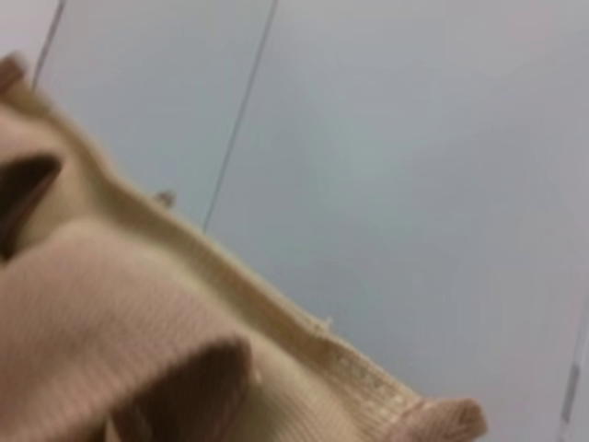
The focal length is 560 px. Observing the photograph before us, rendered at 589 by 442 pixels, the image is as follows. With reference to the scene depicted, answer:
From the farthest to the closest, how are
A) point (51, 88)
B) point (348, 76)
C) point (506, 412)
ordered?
point (51, 88) > point (348, 76) > point (506, 412)

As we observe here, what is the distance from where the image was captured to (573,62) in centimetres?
49.9

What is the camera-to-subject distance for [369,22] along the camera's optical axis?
0.622 meters

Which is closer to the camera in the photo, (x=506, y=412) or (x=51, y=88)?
(x=506, y=412)

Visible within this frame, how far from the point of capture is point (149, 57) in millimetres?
785

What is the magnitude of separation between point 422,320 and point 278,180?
9.21 inches

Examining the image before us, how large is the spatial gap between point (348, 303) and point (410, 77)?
0.787 feet

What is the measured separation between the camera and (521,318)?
0.460 m

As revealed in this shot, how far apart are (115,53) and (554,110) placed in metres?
0.607

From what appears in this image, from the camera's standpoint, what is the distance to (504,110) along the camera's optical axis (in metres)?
0.515

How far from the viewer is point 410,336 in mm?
501

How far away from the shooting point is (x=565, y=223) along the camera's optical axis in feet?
1.519

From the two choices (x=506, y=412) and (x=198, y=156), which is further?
(x=198, y=156)

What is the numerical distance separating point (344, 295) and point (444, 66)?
0.816 feet

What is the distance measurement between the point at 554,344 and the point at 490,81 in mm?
246

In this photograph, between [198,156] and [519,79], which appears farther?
[198,156]

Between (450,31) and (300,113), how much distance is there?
0.597 feet

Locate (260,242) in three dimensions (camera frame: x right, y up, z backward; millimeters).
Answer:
(-44, -22, -608)

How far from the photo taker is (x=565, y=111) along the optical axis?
0.490 m

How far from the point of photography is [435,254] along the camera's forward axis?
0.510m

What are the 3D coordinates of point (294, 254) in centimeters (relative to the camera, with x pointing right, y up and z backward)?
(-0.7, -3.4, -58.4)

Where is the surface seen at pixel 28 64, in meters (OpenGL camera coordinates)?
(-0.420, 0.244, -0.871)

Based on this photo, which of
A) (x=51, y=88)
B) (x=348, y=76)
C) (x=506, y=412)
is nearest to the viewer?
(x=506, y=412)
